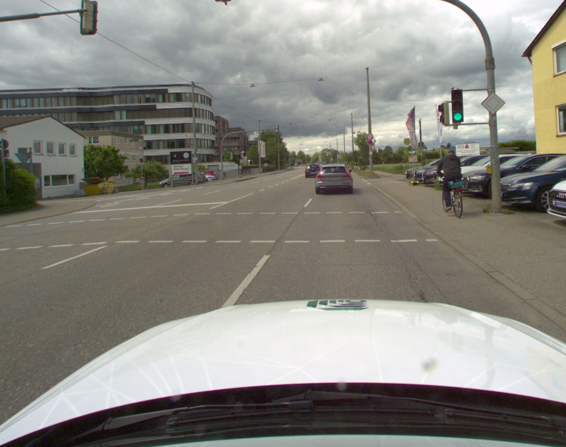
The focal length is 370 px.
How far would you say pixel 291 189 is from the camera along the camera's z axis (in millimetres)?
22552

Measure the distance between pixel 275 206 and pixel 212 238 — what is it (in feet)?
19.0

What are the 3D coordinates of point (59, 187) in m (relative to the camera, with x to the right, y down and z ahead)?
(-23.68, -4.21, 43.02)

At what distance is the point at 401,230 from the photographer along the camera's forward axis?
26.0 feet

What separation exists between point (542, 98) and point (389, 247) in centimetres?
1987

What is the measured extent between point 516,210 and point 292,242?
6210 mm

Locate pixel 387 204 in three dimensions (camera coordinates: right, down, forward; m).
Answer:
(3.81, -0.65, 12.86)

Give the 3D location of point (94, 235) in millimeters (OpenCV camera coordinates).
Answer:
(-4359, 196, 9498)

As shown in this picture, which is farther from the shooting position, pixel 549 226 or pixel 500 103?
pixel 500 103

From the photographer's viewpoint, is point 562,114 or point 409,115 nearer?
point 562,114

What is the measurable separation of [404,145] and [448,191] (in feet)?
33.2

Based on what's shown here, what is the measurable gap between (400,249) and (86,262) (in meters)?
5.16

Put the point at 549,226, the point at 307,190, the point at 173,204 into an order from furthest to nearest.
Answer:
the point at 307,190 > the point at 173,204 > the point at 549,226

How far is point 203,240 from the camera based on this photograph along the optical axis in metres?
7.89

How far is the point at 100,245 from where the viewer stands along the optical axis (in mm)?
8008

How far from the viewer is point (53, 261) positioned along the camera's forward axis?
6872mm

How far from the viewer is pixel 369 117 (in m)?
33.9

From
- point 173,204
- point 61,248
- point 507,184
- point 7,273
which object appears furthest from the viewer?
point 173,204

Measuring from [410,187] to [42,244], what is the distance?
14.6 m

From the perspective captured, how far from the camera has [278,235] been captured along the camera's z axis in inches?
321

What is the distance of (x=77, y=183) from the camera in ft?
150

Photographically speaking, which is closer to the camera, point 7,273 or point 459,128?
point 7,273

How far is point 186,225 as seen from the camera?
998cm
